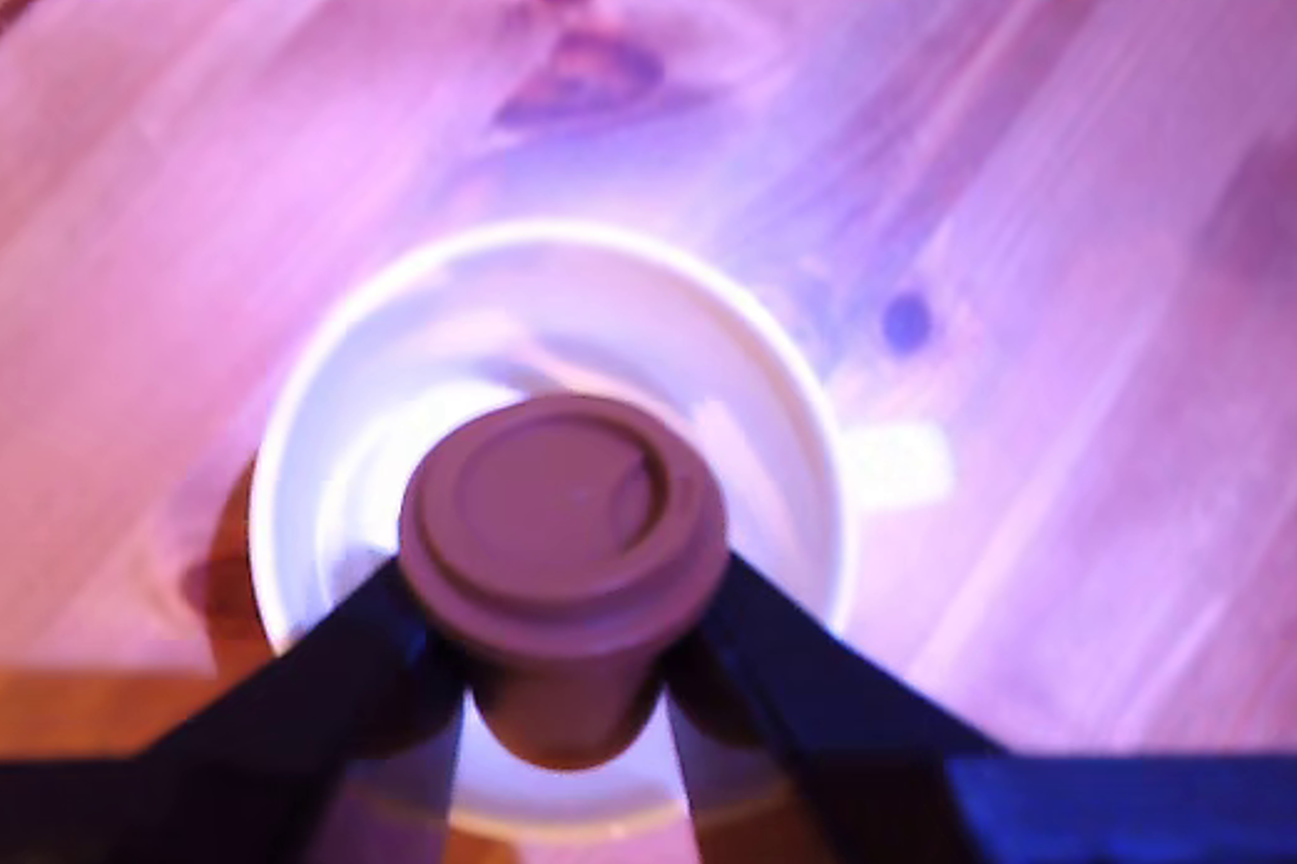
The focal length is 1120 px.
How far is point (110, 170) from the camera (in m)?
0.238
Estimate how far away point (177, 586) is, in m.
0.221
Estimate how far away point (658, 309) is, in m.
0.169
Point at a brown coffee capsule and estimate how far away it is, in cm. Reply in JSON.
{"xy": [563, 519], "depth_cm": 9.1}
